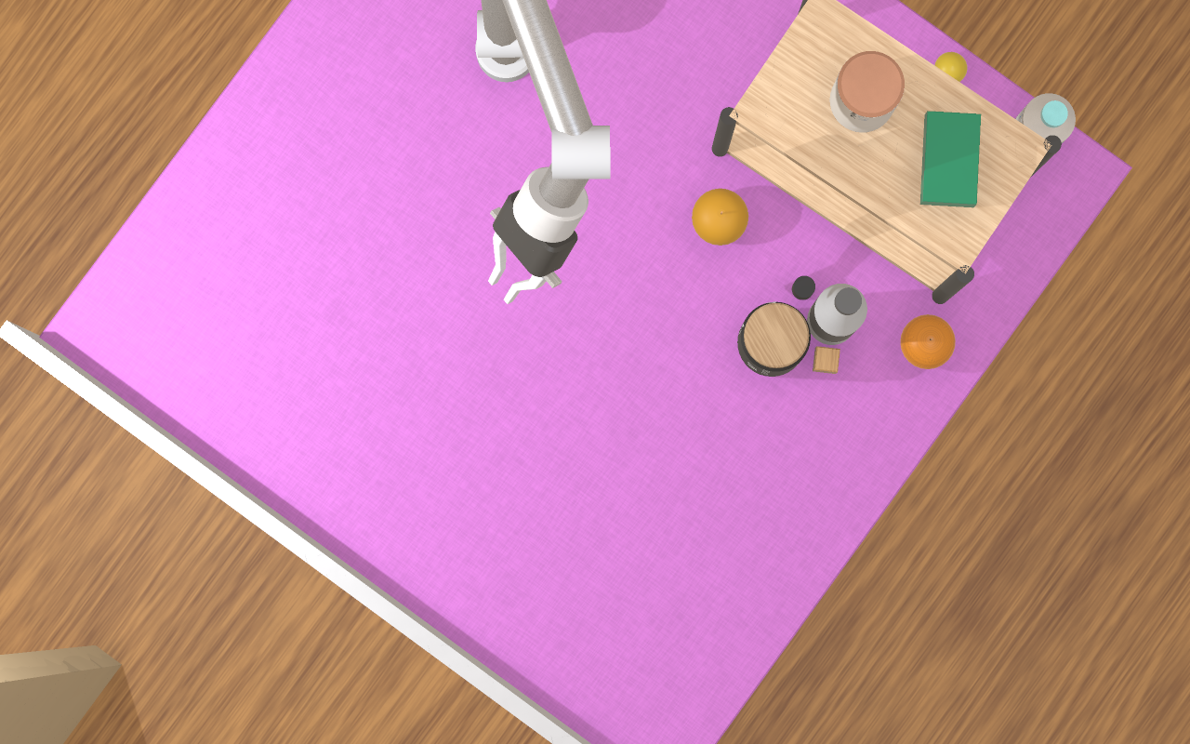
- Does the can at x=866, y=91 sit beyond the 1 m mark from the camera?
A: Yes
B: No
- A
- I want to know how far pixel x=870, y=243 is from the camera.
A: 12.85 m
B: 3.40 m
C: 5.30 m
D: 8.25 m
- B
- How far is the bottle at x=837, y=313 from where the picture was taken?
A: 1.63 m
B: 6.32 m
C: 3.21 m
D: 0.83 m
- C
- From where this photo was taken, how far away is the box at x=950, y=159?
A: 3.16 m
B: 0.63 m
C: 1.85 m
D: 1.08 m
- A
- What's the distance from my viewpoint to the jar at x=773, y=338?
A: 3.30 m
B: 6.61 m
C: 13.23 m
D: 1.65 m
- A
- Guess how far pixel x=248, y=285 is from the lens.
A: 3.41 m
B: 7.26 m
- A
